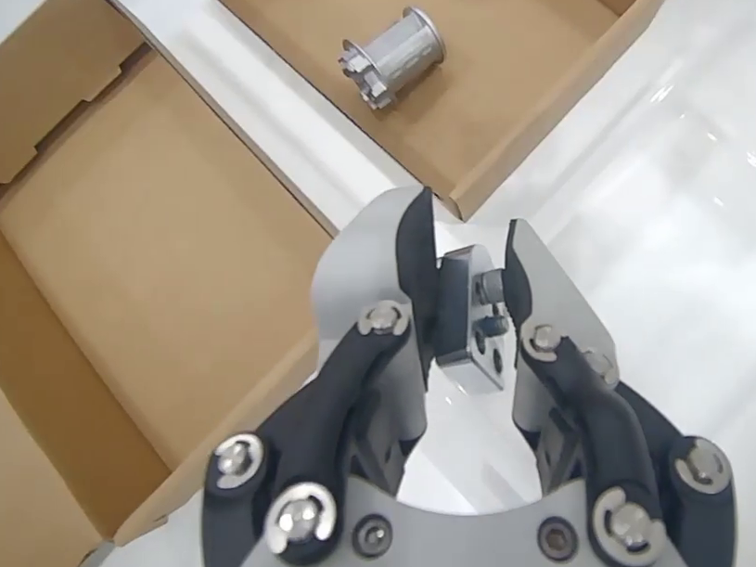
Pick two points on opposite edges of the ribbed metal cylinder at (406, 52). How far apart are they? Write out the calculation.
Physical size ~ 6.5 cm
Endpoints: (353, 81), (439, 35)
Size in pixels = sqrt((439 - 353)**2 + (81 - 35)**2) = 98 px
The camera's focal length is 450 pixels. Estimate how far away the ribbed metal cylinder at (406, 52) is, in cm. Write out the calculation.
Depth = focal length * physical size / size in pixels = 450 * 6.5 / 98 = 29.8 cm
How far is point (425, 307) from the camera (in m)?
0.116
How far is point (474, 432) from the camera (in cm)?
29.3
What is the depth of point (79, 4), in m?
0.303
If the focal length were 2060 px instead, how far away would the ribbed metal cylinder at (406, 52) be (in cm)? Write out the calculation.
Depth = focal length * physical size / size in pixels = 2060 * 6.5 / 98 = 136.6 cm
